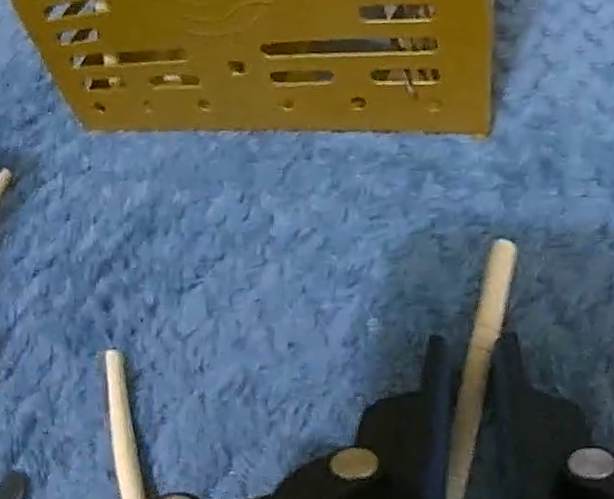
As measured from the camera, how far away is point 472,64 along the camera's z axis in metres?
0.14

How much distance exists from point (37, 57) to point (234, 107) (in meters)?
0.14

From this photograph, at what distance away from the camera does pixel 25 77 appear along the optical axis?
0.807 feet

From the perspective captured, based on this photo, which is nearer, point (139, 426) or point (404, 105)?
point (139, 426)

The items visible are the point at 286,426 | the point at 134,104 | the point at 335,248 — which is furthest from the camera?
the point at 134,104

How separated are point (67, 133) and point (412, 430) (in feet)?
0.59

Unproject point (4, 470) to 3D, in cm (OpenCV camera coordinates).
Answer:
(-9.0, 6.2, 14.2)

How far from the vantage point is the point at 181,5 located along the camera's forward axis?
0.15m

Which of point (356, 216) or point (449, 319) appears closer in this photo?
point (449, 319)

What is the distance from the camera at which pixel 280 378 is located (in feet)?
0.45

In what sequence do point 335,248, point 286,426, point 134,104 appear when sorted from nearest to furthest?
point 286,426
point 335,248
point 134,104

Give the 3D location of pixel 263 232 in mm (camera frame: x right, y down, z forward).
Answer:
(-12, -5, 163)

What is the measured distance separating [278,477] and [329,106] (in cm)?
10.4

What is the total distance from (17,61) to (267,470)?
0.23 metres

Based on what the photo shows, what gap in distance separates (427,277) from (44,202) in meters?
0.14

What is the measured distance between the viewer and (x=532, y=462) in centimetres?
8.0

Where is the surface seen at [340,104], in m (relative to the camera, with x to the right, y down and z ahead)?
(0.009, -0.042, 0.168)

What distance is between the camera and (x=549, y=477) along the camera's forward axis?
77 mm

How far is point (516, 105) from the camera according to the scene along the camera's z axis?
0.545ft

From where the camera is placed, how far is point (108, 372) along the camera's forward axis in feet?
0.48

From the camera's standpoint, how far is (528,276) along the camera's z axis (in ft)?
0.44

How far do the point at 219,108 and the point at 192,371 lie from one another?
0.08 meters
